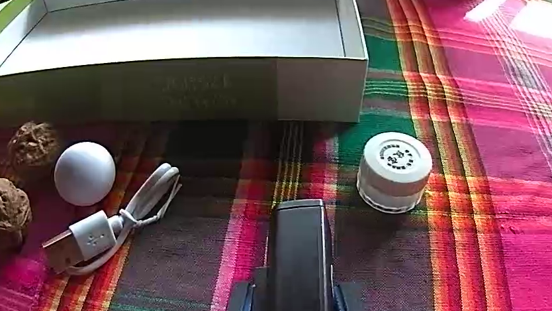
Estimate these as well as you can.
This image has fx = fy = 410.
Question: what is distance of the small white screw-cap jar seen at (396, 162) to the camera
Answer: approximately 0.146 m

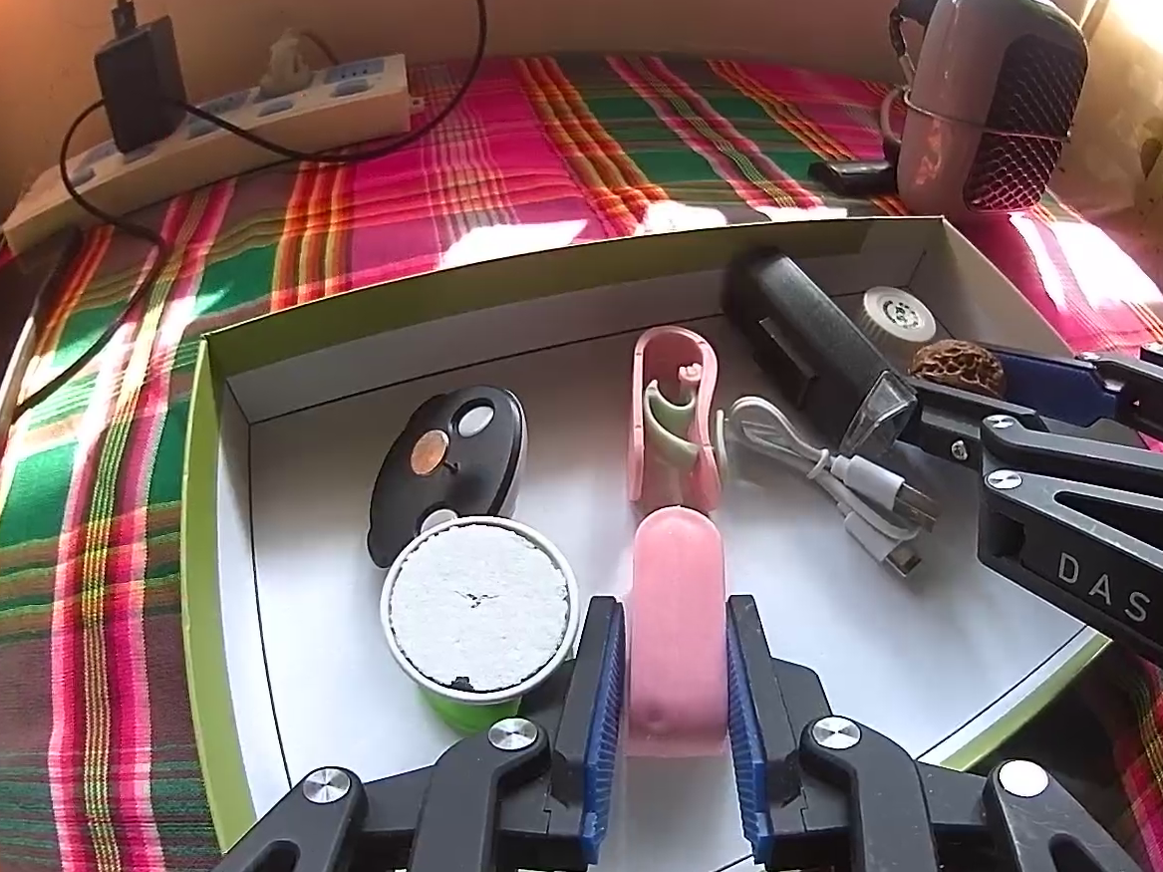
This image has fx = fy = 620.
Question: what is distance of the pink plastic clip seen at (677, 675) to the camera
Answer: approximately 0.103 m

